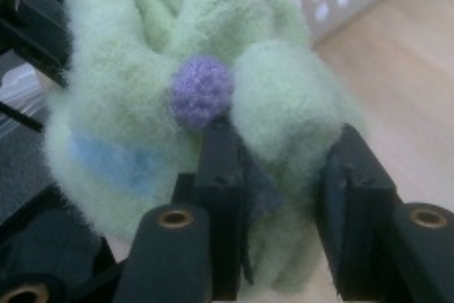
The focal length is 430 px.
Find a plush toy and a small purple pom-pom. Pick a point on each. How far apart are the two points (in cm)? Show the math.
Plush toy: at (192, 51), depth: about 9.0 cm
Small purple pom-pom: at (204, 81), depth: about 8.6 cm
Gap in the image plane: about 0.7 cm
Depth gap = 9.0 - 8.6 = 0.4 cm
Straight-line distance = sqrt(gap in the image plane^2 + depth gap^2) = sqrt(0.7^2 + 0.4^2) = 0.8 cm
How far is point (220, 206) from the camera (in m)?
0.069
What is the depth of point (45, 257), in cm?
33.9
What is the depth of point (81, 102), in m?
0.084
